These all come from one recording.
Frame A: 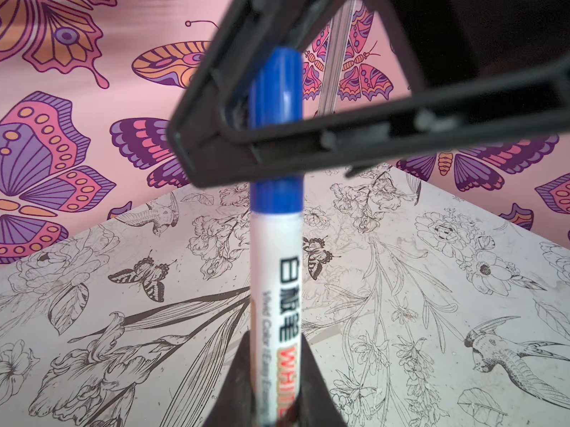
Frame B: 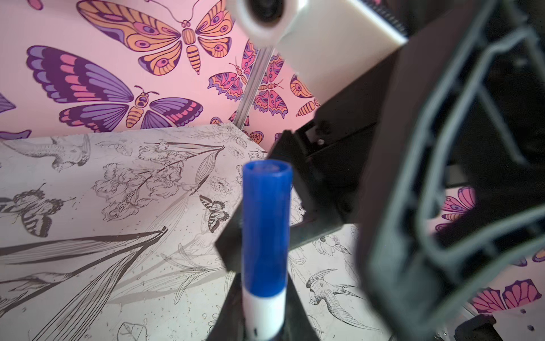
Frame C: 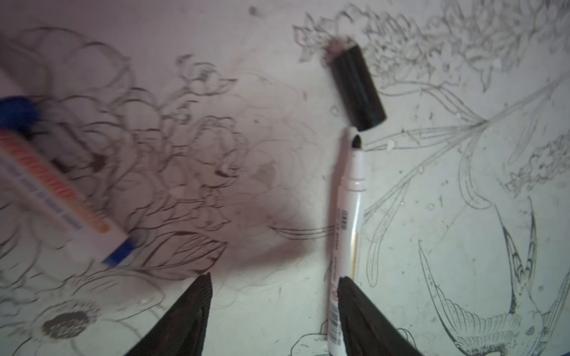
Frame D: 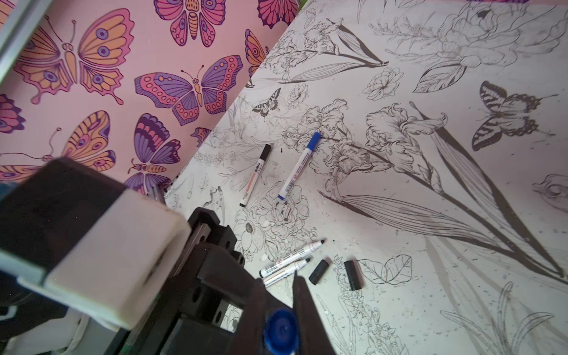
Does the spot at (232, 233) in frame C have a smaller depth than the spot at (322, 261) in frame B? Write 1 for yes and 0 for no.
1

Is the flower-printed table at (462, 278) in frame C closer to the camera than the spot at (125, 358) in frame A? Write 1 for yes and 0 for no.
1

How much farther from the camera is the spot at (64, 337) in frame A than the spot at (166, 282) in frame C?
17.8 cm.

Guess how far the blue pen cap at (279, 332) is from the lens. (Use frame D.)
7.3 cm.

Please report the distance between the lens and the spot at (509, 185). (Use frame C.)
12.5 cm.

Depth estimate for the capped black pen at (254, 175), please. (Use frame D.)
43.8 cm.

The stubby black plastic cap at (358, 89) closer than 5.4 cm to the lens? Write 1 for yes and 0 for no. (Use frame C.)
0

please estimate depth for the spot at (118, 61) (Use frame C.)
8.4 cm.

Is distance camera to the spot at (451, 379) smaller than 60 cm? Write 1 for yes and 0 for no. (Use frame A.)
1

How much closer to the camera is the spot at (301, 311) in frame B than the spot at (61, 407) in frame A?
17.9 cm.

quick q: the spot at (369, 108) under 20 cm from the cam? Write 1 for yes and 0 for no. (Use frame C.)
1

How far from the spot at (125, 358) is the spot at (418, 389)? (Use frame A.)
34.2 cm.

